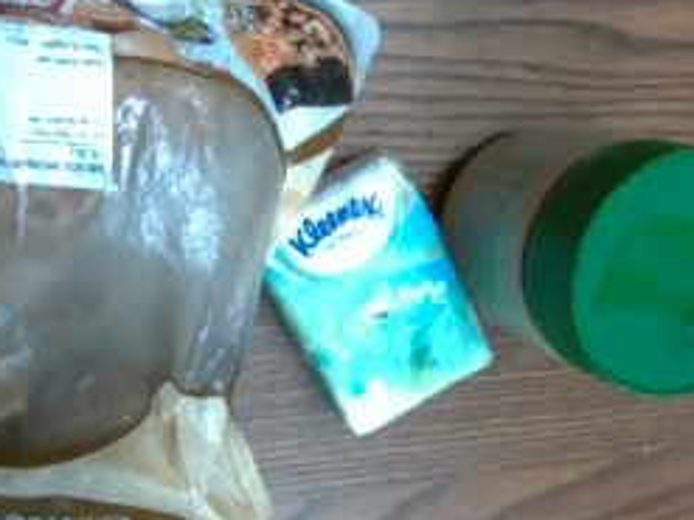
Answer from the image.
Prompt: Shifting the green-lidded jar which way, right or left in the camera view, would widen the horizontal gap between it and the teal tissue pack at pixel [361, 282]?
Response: right

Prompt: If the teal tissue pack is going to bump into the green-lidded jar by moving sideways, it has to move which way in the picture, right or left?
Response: right

